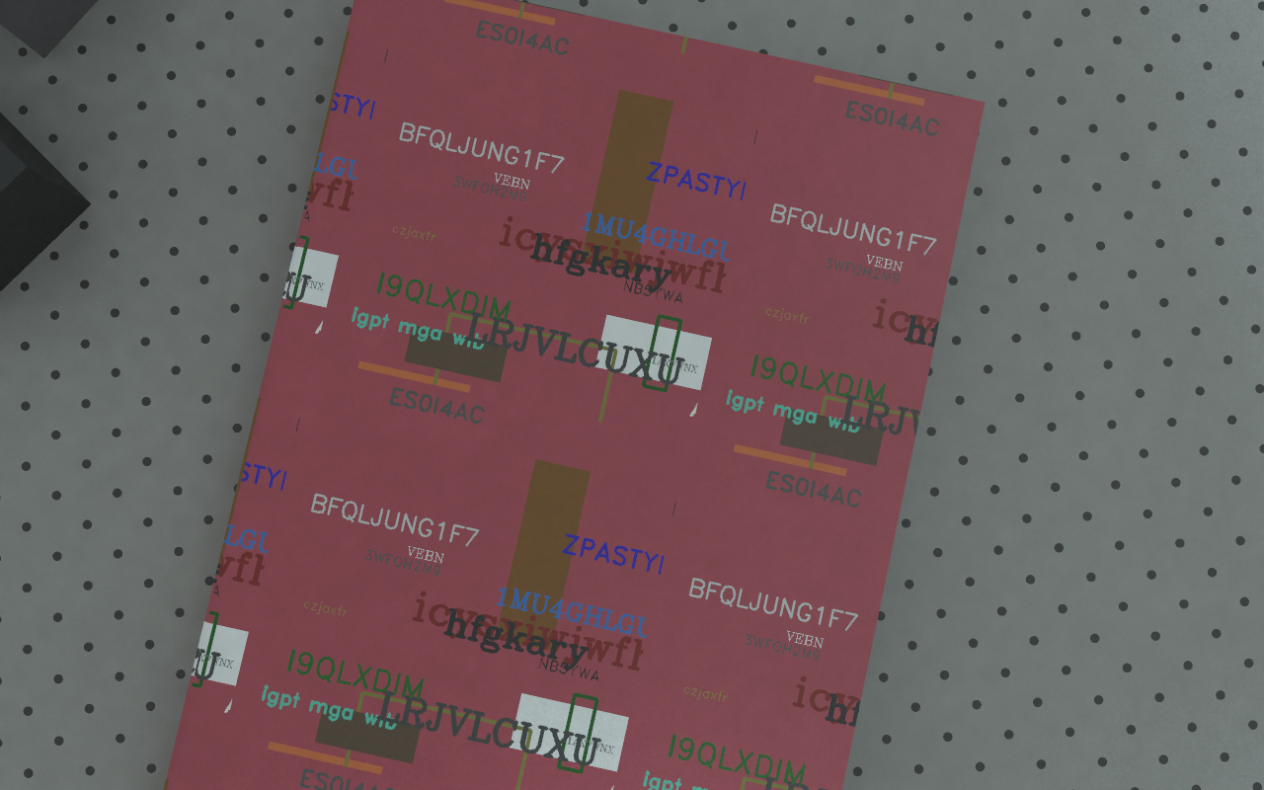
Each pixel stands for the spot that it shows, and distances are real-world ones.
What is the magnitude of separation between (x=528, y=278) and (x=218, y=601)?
0.112 meters

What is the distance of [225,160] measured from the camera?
0.420 m

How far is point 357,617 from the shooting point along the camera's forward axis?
15.31 inches

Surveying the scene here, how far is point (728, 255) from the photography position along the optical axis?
0.396m

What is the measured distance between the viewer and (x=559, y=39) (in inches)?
15.77

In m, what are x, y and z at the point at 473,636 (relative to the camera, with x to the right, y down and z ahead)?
(-0.040, 0.060, 0.389)

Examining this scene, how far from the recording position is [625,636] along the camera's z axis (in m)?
0.389

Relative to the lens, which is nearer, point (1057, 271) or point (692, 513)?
point (692, 513)

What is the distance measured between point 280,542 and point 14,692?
8.7 centimetres

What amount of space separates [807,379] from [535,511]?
76 millimetres

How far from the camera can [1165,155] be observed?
1.381ft

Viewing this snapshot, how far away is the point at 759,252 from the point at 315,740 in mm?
165

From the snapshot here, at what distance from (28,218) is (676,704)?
0.205m

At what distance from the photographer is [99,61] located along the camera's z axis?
0.422 meters

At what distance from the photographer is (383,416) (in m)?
0.393

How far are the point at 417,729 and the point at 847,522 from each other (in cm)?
11.9

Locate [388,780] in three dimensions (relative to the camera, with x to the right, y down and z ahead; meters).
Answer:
(-0.060, 0.096, 0.386)

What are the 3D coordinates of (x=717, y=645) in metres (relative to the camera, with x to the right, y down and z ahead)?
(0.021, 0.062, 0.389)

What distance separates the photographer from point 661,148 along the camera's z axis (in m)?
0.398
